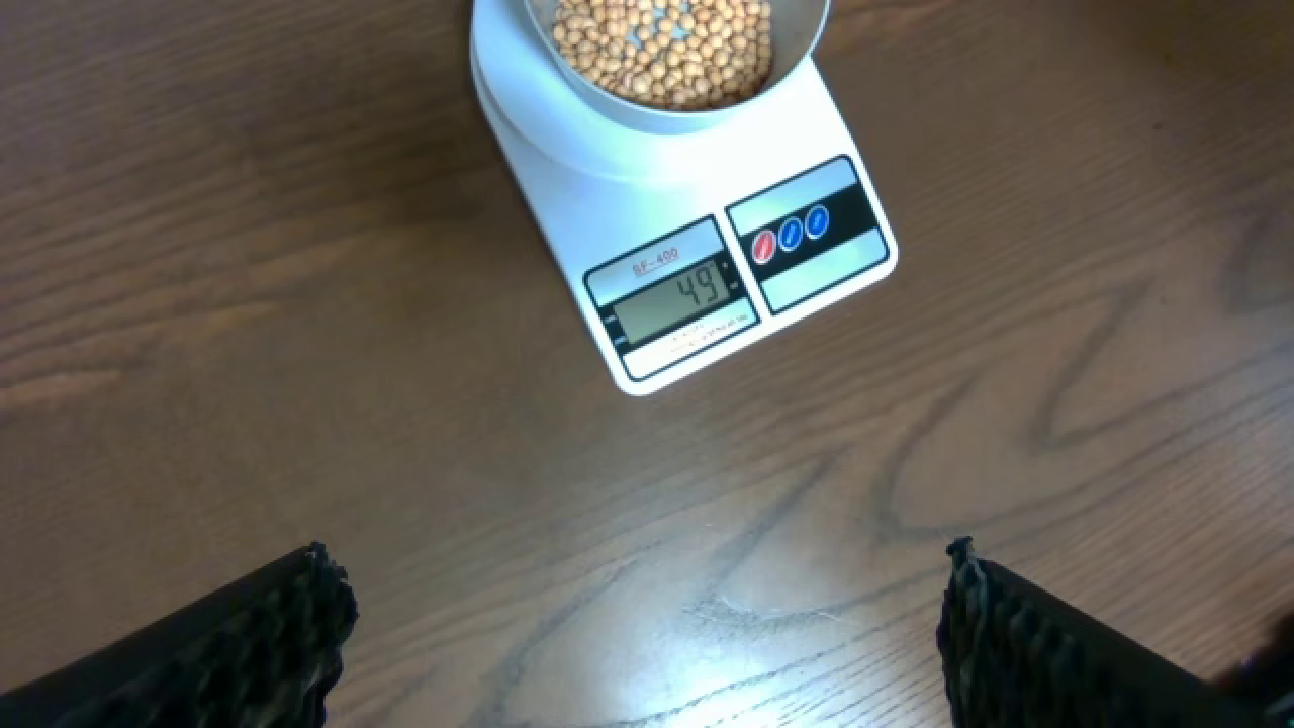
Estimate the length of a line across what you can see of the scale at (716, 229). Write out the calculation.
Actual size: about 15.0 cm
Edges: (534, 212), (818, 74)
Size in pixels = sqrt((818 - 534)^2 + (212 - 74)^2) = 316 px
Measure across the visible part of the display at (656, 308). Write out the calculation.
Actual size: about 5.1 cm
Edges: (622, 325), (721, 278)
Size in pixels = sqrt((721 - 622)^2 + (325 - 278)^2) = 110 px
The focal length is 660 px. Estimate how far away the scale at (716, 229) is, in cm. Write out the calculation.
Depth = focal length * actual size / size in pixels = 660 * 15.0 / 316 = 31.3 cm
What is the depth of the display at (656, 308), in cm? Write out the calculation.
Depth = focal length * actual size / size in pixels = 660 * 5.1 / 110 = 30.6 cm
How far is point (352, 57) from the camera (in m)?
0.31
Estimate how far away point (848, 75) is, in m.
0.34
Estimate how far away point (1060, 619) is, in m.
0.08
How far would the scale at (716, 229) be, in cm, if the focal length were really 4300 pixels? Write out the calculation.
Depth = focal length * actual size / size in pixels = 4300 * 15.0 / 316 = 204.1 cm
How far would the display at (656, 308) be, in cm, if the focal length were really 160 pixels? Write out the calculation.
Depth = focal length * actual size / size in pixels = 160 * 5.1 / 110 = 7.4 cm
